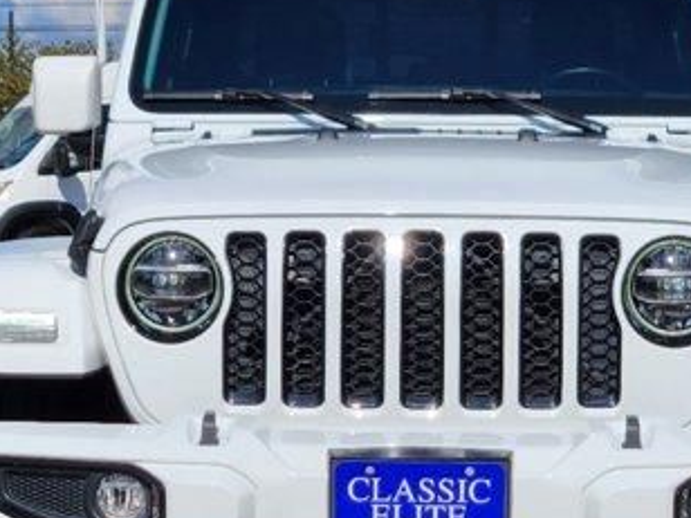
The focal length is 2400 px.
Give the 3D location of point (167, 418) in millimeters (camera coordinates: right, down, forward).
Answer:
(-375, 335, 5049)

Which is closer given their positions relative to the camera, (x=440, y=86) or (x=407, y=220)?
(x=407, y=220)

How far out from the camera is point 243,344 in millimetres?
4987

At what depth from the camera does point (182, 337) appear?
499 centimetres

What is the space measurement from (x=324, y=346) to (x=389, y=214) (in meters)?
0.30

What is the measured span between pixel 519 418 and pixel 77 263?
104 centimetres

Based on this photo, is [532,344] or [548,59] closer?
[532,344]

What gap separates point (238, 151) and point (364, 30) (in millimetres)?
867

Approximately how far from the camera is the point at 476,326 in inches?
195

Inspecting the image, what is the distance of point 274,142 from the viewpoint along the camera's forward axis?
596cm

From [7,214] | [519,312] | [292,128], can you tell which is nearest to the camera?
[519,312]

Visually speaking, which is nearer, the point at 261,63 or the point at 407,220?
the point at 407,220

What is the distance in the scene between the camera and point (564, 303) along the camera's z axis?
4.92 m

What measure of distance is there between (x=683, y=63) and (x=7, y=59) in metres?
56.2

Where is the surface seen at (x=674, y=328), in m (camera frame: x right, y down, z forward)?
(0.68, 0.14, 4.97)

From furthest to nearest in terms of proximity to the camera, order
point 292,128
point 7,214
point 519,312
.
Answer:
point 7,214, point 292,128, point 519,312

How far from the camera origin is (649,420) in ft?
16.2

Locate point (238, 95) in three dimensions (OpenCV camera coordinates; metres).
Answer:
(-0.28, -0.43, 6.35)

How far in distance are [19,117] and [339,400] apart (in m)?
18.0

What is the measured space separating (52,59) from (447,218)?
2.15m

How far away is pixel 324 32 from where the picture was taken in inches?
255

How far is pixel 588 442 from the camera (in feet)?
15.7

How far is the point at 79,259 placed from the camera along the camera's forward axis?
17.2 feet
